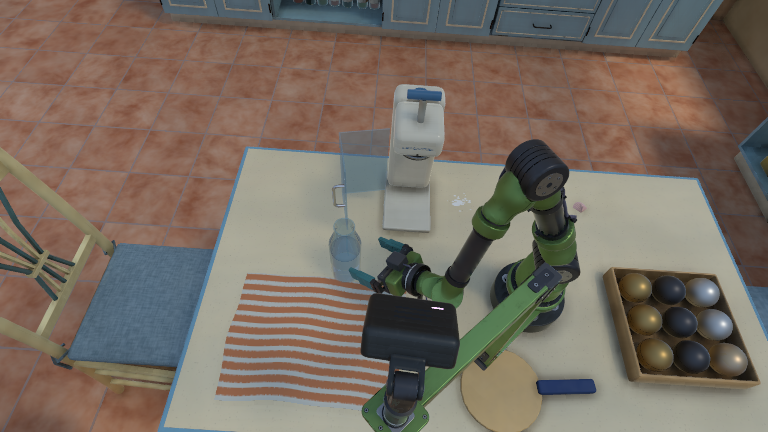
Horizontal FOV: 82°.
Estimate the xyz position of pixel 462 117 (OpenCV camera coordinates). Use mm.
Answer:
(455, -571, 2561)

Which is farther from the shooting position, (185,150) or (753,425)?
(185,150)

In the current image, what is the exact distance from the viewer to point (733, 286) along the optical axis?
115.5cm

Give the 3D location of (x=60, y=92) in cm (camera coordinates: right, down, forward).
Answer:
(-185.0, -70.6, 252.7)

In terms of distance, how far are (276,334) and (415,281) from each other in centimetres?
36.7

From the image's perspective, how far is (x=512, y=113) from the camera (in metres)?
2.600

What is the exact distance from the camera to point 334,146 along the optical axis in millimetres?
2389

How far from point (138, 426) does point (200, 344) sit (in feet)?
2.869

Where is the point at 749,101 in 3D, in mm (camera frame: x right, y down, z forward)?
(2285, -716, 2763)

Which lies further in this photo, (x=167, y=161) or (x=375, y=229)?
(x=167, y=161)

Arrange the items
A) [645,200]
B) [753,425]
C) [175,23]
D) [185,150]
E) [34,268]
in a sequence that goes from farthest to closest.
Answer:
[175,23] > [185,150] > [645,200] > [34,268] > [753,425]

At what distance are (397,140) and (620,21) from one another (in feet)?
8.207

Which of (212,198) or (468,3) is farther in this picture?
(468,3)

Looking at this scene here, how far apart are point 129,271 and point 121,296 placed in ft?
0.284

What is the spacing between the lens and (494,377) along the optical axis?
98.7 cm

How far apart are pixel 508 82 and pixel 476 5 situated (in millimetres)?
501

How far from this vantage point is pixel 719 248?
4.001 feet

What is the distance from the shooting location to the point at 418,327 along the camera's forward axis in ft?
1.362

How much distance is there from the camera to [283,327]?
103.7 centimetres

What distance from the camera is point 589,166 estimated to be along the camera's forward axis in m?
2.392

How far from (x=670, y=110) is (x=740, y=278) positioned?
1.885 metres

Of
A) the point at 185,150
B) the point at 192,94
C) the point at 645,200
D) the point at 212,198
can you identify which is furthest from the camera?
the point at 192,94

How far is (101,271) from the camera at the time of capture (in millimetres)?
1917
